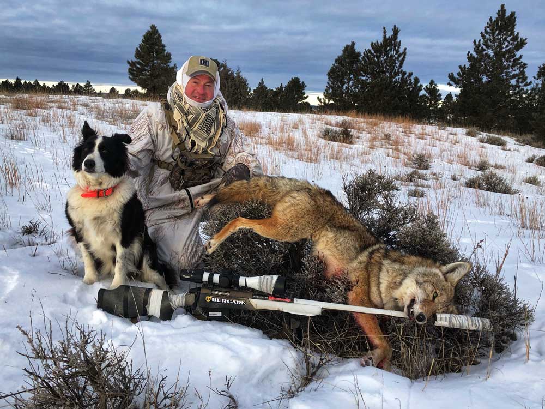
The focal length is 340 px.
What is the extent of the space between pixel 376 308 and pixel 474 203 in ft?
17.2

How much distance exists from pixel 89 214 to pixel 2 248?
55.2 inches

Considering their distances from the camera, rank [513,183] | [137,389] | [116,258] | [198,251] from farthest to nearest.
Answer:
[513,183], [198,251], [116,258], [137,389]

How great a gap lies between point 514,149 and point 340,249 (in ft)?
50.6

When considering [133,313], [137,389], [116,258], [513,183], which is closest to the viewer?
[137,389]

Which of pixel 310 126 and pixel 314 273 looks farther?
pixel 310 126

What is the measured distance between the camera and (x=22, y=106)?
37.8ft

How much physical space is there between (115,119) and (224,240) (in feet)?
31.1

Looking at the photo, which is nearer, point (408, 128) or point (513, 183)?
point (513, 183)

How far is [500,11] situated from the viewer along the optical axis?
25.2 meters

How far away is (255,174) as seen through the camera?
169 inches

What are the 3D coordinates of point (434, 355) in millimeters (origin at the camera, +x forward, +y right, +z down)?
(2725, 1298, 1211)

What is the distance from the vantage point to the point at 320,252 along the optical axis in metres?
3.32

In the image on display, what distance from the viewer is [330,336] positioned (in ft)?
9.47

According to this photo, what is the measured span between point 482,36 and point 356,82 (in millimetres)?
9751

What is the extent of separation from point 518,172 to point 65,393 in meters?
12.8

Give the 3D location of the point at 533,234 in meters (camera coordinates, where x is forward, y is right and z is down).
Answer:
(4.86, 3.73, 0.42)

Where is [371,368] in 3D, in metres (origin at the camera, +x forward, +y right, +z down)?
(2.45, 0.71, 1.18)

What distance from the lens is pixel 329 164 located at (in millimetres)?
9125

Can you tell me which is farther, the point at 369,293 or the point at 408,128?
the point at 408,128

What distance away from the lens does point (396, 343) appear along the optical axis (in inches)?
111

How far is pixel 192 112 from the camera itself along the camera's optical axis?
4.20 m

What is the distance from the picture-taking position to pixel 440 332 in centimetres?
301
